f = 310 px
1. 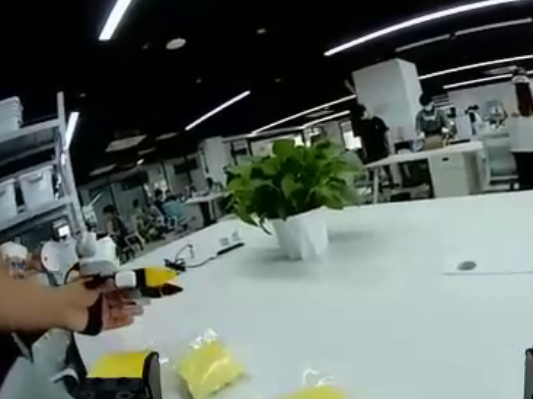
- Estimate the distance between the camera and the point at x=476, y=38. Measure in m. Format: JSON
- {"value_m": 4.0}
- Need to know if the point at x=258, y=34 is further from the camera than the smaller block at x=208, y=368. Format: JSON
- {"value": true}
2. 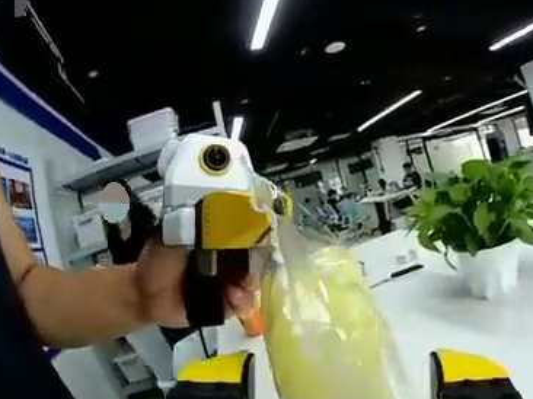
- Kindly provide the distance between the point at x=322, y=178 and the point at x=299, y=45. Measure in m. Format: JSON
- {"value_m": 3.0}
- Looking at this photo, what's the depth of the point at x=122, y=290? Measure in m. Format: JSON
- {"value_m": 0.3}
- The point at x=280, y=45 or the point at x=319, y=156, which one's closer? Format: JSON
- {"value": "point at x=280, y=45"}
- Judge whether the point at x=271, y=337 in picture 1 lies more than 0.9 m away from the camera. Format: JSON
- {"value": false}
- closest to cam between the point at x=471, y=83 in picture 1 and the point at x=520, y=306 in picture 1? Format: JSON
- {"value": "point at x=520, y=306 in picture 1"}
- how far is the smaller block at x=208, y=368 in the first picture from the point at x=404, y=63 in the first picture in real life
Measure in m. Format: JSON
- {"value_m": 5.9}
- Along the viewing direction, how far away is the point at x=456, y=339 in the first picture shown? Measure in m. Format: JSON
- {"value_m": 0.3}
